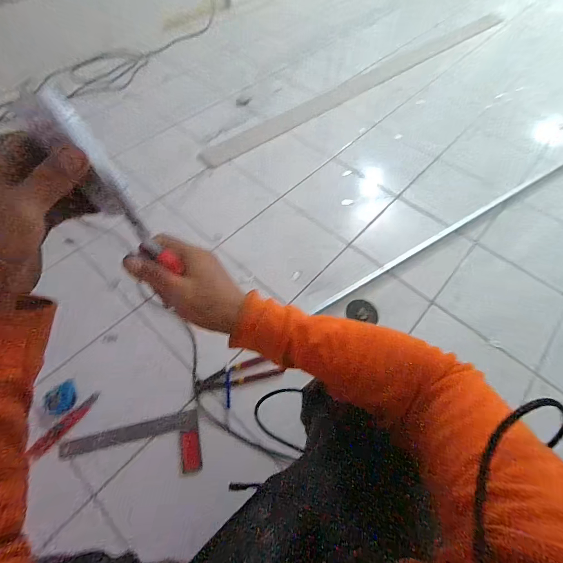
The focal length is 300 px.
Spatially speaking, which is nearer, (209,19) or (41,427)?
(41,427)

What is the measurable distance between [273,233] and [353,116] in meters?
0.74

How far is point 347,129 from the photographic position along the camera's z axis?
1245mm

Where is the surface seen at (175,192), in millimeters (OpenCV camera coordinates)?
(-372, -311, 1055)

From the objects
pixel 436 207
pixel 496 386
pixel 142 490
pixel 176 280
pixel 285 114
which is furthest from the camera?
pixel 285 114

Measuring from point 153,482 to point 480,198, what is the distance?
54.19 inches

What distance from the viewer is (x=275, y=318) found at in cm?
30.7

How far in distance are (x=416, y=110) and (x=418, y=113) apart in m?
0.02

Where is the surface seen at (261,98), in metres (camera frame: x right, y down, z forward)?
(-0.088, -0.801, 1.318)

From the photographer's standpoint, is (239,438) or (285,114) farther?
(285,114)

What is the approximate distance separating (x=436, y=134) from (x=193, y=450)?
4.749 ft

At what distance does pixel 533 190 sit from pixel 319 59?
3.626 feet

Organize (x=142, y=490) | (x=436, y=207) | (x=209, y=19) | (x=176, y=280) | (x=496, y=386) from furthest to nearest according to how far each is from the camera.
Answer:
(x=209, y=19) → (x=436, y=207) → (x=496, y=386) → (x=142, y=490) → (x=176, y=280)

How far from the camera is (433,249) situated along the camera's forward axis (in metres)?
0.95

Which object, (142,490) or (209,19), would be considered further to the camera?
(209,19)

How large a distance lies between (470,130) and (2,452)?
1638mm

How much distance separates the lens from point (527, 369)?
75.8 centimetres

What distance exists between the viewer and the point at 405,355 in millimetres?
307

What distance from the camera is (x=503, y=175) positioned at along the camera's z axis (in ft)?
3.81

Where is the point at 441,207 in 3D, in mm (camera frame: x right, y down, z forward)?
(620, -289, 1169)

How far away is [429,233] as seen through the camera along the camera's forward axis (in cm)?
98.7

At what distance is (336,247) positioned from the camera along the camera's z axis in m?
0.96

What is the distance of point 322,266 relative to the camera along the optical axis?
920mm
